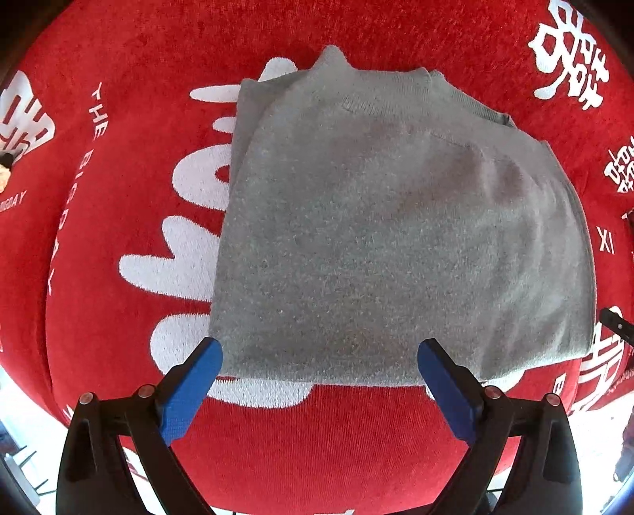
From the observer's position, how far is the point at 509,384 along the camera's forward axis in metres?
0.153

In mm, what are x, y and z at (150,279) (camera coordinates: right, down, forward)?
(-128, 9, 155)

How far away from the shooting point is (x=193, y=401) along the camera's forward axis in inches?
3.07

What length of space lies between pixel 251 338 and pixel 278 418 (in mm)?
68

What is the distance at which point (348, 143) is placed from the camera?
0.155 metres

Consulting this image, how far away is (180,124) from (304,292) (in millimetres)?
201

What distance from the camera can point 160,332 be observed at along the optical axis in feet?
0.489

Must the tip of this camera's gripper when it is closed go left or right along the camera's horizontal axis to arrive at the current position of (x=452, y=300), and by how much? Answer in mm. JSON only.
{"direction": "right", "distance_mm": 91}

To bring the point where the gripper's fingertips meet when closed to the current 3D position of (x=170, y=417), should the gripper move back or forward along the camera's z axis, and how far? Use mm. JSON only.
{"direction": "back", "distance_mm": 71}

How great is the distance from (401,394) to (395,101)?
0.233m

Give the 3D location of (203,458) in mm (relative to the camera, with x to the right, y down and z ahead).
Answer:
(-94, 156, 139)

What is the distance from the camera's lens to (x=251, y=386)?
15.0 cm

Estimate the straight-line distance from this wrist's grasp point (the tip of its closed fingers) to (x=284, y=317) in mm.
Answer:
23

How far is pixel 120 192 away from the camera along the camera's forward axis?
0.167 meters

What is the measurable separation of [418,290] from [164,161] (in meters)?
0.234

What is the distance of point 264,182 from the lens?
0.149 metres

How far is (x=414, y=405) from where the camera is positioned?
155 mm

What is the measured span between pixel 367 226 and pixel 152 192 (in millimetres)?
179

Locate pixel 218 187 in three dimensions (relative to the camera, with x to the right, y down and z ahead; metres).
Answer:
(-0.078, -0.063, 0.171)

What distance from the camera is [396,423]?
154mm

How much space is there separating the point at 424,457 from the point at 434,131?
282mm

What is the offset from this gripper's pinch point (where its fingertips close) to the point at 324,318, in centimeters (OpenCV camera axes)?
(0.4, -0.5, 1.1)
